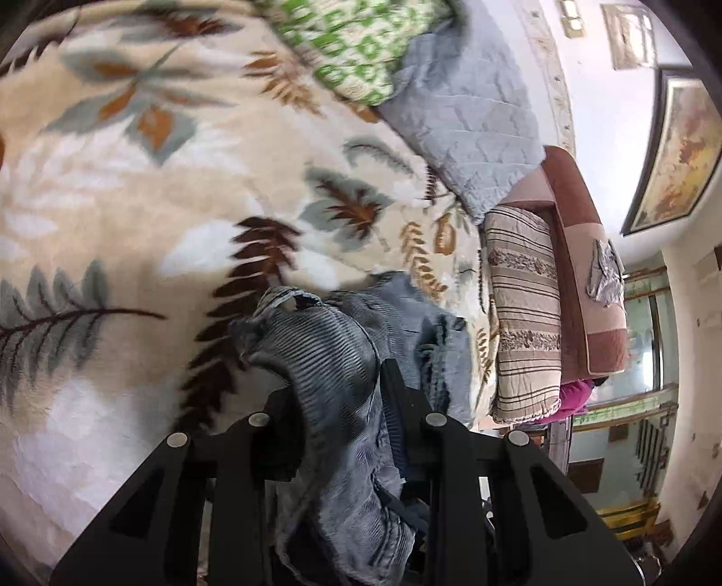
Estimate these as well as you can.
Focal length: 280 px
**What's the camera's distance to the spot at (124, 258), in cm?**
It's roughly 12.2 cm from the lens.

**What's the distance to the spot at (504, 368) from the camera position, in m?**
It's roughly 0.693 m from the lens.

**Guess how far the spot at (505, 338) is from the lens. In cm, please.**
It's roughly 71.8 cm from the lens.

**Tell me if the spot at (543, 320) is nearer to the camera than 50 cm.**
nope

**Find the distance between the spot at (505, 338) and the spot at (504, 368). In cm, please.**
~9.0 cm

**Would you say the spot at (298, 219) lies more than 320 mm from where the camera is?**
nope

